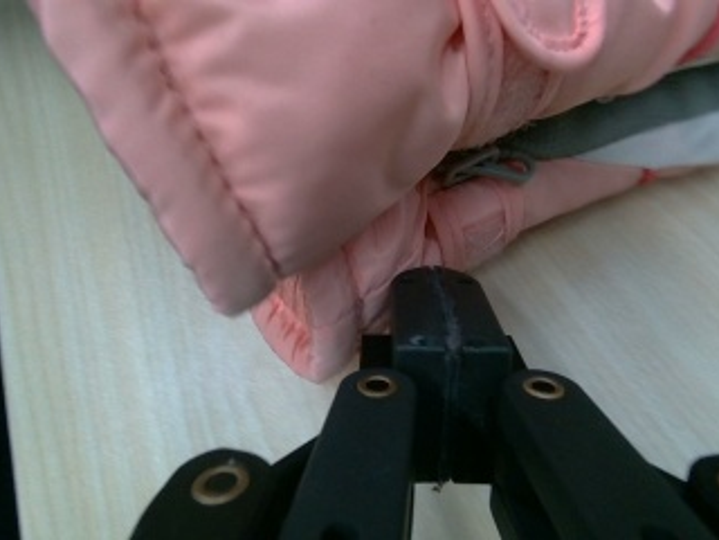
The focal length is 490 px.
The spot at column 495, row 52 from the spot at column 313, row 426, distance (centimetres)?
Estimated: 9.4 centimetres.
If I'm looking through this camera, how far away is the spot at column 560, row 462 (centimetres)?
The depth is 5.5 centimetres.
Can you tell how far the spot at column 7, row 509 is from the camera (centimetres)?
Estimated at 22.0 centimetres.
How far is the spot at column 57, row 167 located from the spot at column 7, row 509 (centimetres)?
The distance is about 15.3 centimetres.
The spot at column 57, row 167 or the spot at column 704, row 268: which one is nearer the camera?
The spot at column 704, row 268.
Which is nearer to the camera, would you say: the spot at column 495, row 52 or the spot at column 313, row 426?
It's the spot at column 495, row 52.
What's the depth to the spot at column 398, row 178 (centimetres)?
8.6 centimetres.
